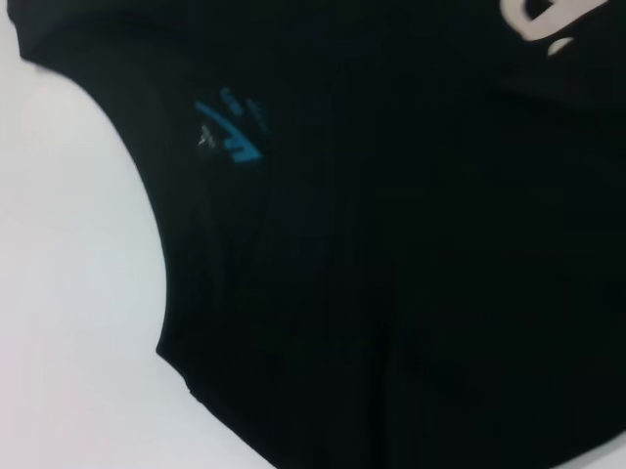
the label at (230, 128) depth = 279 mm.
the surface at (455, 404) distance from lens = 249 mm.
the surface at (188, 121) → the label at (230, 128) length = 20 mm.
